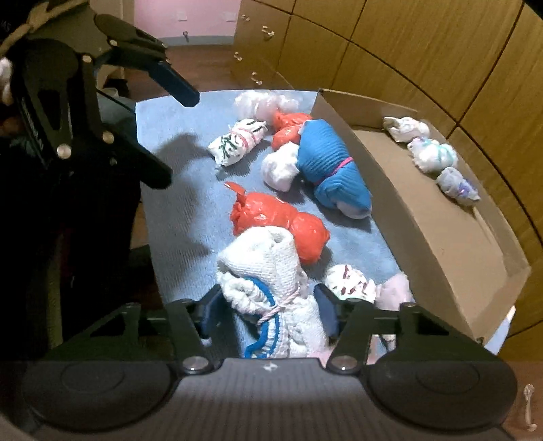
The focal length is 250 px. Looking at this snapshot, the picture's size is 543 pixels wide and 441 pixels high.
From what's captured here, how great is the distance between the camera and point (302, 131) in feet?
0.64

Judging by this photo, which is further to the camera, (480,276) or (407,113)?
(407,113)

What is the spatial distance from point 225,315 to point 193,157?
134 millimetres

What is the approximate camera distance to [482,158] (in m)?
0.25

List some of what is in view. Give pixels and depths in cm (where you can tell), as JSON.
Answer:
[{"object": "box", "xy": [424, 234]}, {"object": "blue worktop", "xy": [183, 204], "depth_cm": 16.9}]

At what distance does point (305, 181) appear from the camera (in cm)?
20.9

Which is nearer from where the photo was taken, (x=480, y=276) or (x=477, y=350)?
(x=477, y=350)

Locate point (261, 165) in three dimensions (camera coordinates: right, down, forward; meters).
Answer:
(-0.012, -0.061, 0.211)

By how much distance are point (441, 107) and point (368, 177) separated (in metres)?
0.23

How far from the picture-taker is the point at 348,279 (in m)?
0.15

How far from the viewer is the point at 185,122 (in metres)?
0.22

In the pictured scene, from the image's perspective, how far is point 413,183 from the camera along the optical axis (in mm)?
252

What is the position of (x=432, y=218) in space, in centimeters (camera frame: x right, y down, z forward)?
(16.6, -1.9, 22.9)

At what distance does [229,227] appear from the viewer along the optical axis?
168mm

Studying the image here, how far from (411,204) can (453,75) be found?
229 mm

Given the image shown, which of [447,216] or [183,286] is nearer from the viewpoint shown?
[183,286]

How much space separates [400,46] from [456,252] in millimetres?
328

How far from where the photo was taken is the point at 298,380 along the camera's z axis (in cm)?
5.3
